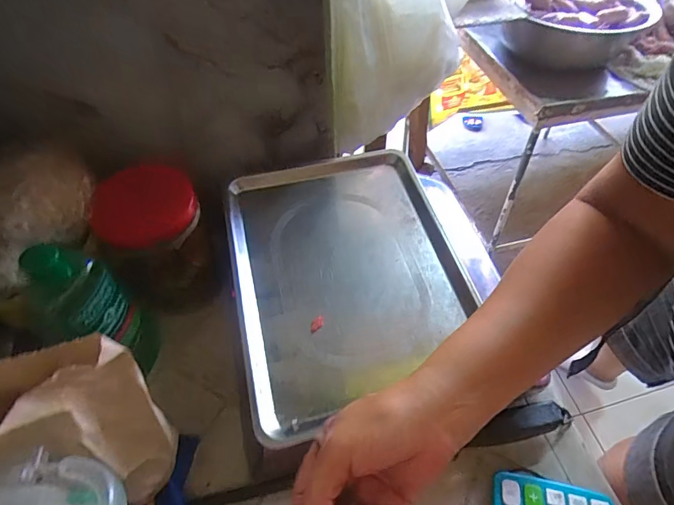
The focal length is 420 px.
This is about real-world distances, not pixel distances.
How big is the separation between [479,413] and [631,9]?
1.055 meters

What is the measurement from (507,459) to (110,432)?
1.221ft

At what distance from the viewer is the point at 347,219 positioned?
50.0cm

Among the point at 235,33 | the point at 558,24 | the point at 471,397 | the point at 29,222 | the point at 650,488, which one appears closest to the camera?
the point at 471,397

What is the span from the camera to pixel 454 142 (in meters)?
1.938

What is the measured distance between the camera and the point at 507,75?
103.5 centimetres

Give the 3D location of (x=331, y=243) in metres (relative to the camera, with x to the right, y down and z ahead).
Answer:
(-0.005, -0.010, 0.482)

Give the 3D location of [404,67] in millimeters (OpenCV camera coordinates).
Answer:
(97, -262, 589)

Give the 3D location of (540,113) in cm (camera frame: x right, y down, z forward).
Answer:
(44.7, -30.6, 89.1)

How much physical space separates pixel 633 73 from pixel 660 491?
87.6 cm

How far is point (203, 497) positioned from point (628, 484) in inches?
20.74

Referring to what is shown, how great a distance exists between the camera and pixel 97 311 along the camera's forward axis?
15.70 inches

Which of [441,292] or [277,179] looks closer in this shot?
[441,292]

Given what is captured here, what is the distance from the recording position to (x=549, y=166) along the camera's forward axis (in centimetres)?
189.3

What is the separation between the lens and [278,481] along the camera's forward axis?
0.423 metres

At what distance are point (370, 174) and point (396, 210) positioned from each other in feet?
0.216

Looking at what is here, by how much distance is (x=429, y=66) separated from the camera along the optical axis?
0.611m

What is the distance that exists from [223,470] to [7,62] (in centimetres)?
49.1

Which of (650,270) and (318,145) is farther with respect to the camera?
(318,145)

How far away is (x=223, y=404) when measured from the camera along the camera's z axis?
0.487m

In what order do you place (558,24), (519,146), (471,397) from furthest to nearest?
(519,146)
(558,24)
(471,397)

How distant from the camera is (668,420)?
1.774 feet

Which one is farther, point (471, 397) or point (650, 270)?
point (650, 270)
